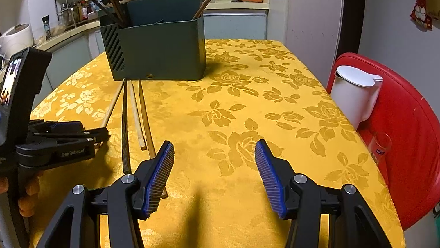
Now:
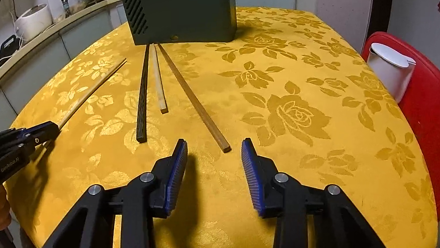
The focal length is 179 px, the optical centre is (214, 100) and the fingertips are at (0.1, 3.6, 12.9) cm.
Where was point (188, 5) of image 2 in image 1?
[161, 46]
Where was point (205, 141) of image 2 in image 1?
[177, 174]
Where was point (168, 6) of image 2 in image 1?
[144, 47]
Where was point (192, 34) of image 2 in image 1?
[165, 72]
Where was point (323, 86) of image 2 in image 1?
[279, 121]
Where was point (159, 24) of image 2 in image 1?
[136, 63]
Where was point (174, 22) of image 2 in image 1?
[149, 62]
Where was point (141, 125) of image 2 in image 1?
[125, 161]
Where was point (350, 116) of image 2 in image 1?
[303, 146]
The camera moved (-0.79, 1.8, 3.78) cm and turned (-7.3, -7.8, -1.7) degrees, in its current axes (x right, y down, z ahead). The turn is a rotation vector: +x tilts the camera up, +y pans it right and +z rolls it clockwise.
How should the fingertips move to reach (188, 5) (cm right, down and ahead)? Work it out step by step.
Same point in image 1: (161, 46)
Lens distortion: too large to triangulate
Depth by eye ≈ 26.1 cm
Right of the camera ≈ -4.3 cm
Down from the camera ≈ -15.5 cm
From the fingertips = (right, down, depth) − fingertips = (-4.3, -15.5, 26.1) − (0.1, 3.6, 12.9) = (-4.4, -19.1, 13.2) cm
If I closed now, would that point be between the fingertips? no
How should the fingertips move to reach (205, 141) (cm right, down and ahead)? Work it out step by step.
Same point in image 1: (177, 174)
Lens distortion: small
Corrected for the turn = (177, 174) rotated by (7.3, 7.8, 1.7) degrees = (201, 147)
Disparity in y = 147 − 141 = 6 px, too small to triangulate
Depth by eye ≈ 14.1 cm
Right of the camera = (x − centre x) × depth ÷ focal length = (205 − 214) × 14.1 ÷ 179 = -0.7 cm
Down from the camera = (y − centre y) × depth ÷ focal length = (141 − 100) × 14.1 ÷ 179 = 3.2 cm
From the fingertips = (right, down, depth) − fingertips = (-0.7, 3.2, 14.1) − (0.1, 3.6, 12.9) = (-0.8, -0.4, 1.2) cm
If I closed now, would that point be between the fingertips? maybe
